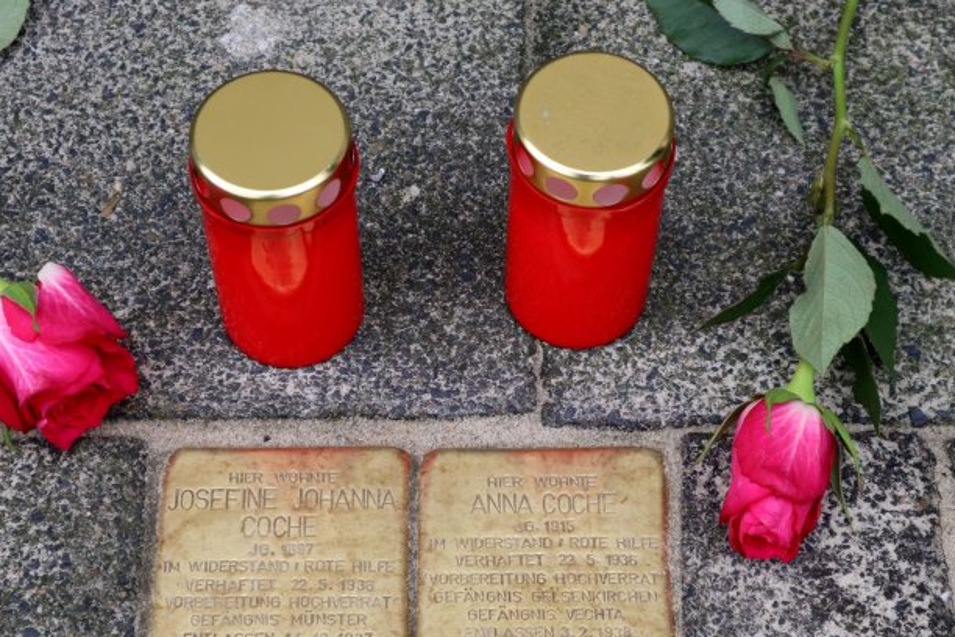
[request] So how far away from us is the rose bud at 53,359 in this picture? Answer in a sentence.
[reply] From the viewpoint of this photo, the rose bud at 53,359 is 827 millimeters away.
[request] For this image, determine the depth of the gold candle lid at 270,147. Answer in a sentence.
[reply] In this image, the depth of the gold candle lid at 270,147 is roughly 792 millimeters.
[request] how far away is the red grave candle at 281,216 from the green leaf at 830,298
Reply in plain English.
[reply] Straight-line distance, the green leaf at 830,298 to the red grave candle at 281,216: 225 millimeters.
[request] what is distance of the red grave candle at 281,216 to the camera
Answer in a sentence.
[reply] The estimated depth of the red grave candle at 281,216 from the camera is 796 millimeters.
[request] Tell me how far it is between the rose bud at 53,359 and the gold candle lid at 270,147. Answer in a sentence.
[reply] From the rose bud at 53,359 to the gold candle lid at 270,147 it is 126 millimeters.
